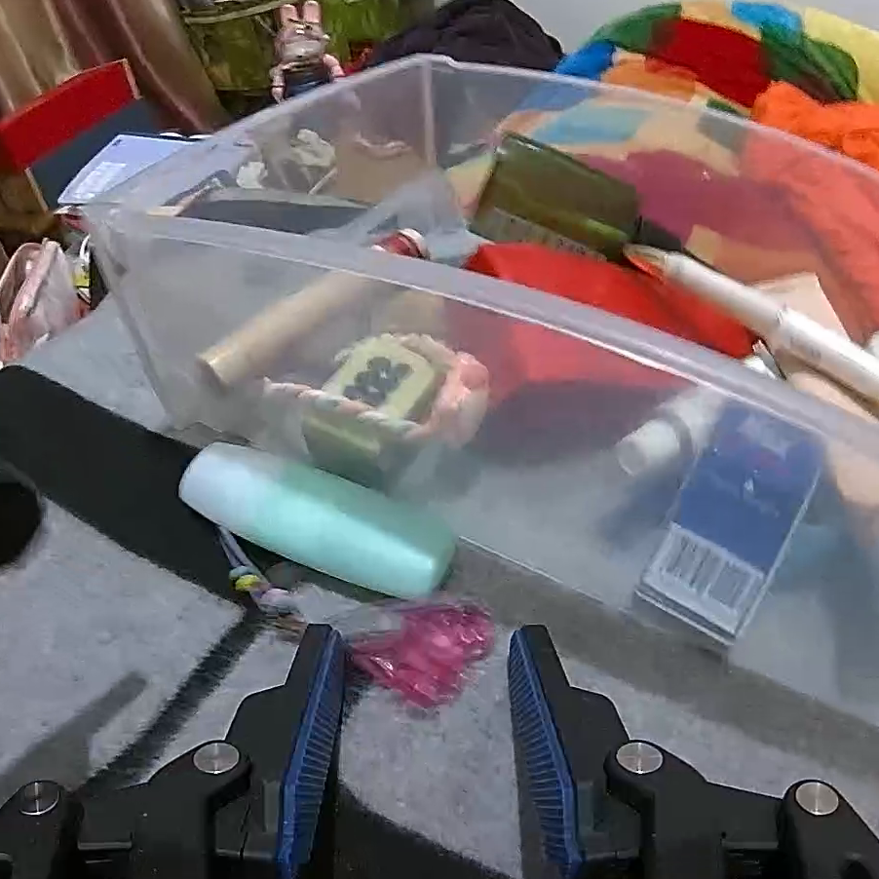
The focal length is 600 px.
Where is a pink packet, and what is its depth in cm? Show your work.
Position in the image: (428, 650)
Edge pixels: (412, 603), (425, 708)
Size in the image = √((425 − 412)² + (708 − 603)²) = 106 px
Real size ≈ 2.3 cm
Distance = focal length × real size / size in the image = 600 × 2.3 / 106 = 13.0 cm
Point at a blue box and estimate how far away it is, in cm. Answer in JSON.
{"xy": [735, 523], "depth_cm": 9.0}
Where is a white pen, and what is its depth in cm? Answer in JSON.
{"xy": [822, 348], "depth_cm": 13.5}
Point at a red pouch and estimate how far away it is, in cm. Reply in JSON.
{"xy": [592, 284], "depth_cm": 16.2}
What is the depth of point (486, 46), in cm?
70.1
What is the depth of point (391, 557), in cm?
13.0
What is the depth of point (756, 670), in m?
0.12
